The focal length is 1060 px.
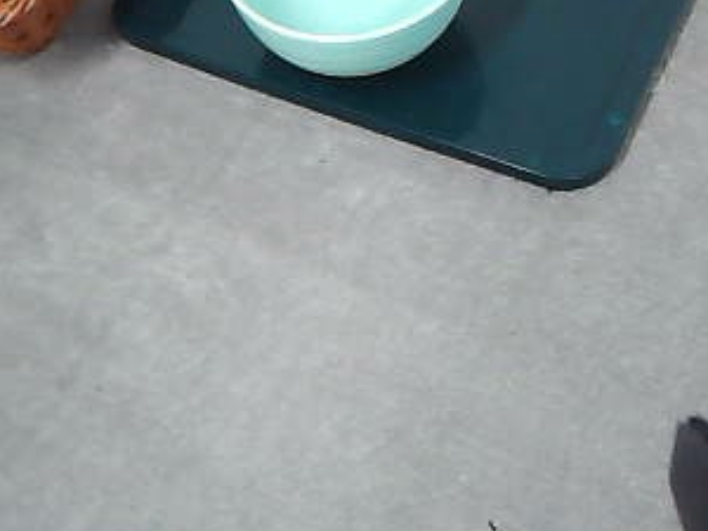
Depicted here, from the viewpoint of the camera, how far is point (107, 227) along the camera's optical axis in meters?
0.48

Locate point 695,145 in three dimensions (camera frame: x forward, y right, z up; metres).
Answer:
(0.477, 0.149, 0.053)

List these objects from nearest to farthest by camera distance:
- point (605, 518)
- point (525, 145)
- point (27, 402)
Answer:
point (605, 518) < point (27, 402) < point (525, 145)

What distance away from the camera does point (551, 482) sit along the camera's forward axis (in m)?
0.41

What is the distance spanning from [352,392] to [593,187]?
14.0cm

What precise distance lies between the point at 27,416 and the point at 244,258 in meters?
0.11

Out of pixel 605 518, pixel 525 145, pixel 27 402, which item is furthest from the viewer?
pixel 525 145

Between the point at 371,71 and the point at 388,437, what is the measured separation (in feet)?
0.56

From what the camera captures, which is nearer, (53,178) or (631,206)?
(631,206)

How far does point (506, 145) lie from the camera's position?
0.48 metres

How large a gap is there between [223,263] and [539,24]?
0.19 metres

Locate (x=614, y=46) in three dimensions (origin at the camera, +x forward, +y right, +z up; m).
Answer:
(0.502, 0.122, 0.103)

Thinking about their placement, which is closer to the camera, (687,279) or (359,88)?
(687,279)

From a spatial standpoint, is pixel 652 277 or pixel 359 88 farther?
pixel 359 88

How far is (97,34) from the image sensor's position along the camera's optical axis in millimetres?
543

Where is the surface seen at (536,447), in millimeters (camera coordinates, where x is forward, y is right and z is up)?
(421, 70, -70)

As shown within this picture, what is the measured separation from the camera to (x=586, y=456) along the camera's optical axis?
1.368ft

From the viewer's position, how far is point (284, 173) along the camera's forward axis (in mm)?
491

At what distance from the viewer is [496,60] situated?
0.51 m

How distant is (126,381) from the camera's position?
17.62 inches

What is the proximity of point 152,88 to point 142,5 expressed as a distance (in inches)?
2.12

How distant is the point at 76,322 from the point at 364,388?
0.13m

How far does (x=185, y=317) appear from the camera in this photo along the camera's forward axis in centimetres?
46.0
